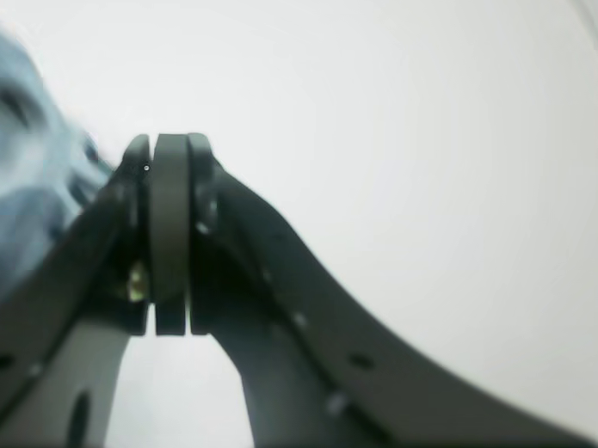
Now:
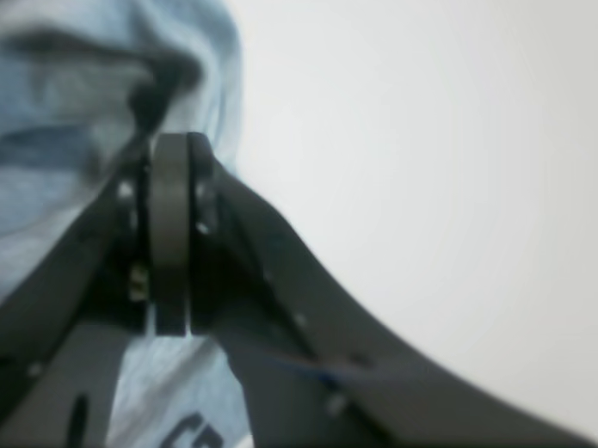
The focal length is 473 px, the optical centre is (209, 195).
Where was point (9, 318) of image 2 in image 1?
on the gripper
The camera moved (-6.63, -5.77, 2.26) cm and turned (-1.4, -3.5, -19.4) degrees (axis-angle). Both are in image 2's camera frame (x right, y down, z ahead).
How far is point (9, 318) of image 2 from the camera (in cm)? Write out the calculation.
In image 1: it moves with the camera, so can't triangulate
Estimated depth ≈ 6.5 cm
